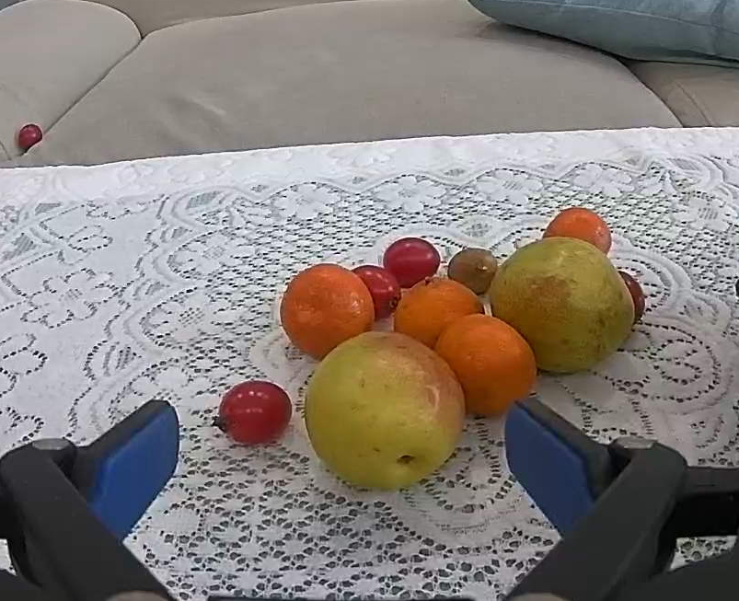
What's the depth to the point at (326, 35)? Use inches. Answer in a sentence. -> The point at (326, 35) sits about 34.2 inches away.
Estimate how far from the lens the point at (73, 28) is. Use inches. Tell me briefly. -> Roughly 38.9 inches from the viewpoint.
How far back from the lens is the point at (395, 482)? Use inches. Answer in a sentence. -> It's 10.4 inches away.
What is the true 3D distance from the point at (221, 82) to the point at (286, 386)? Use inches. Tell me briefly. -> roughly 20.6 inches
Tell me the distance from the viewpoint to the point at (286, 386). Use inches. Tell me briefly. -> Estimated at 13.4 inches.
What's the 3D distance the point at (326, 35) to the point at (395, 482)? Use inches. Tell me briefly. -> 29.2 inches or so.
